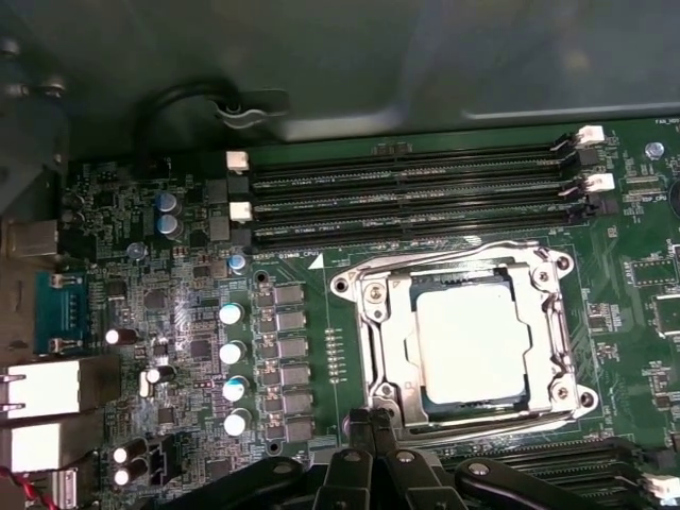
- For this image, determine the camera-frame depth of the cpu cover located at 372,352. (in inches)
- The cpu cover located at 372,352 sits about 6.5 inches away.
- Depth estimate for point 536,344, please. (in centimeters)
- 16.5 centimeters from the camera.
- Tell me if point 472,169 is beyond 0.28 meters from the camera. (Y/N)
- N.
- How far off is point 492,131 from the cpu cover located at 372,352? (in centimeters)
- About 10.9 centimeters, straight-line.
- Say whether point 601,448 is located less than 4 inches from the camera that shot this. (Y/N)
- N.
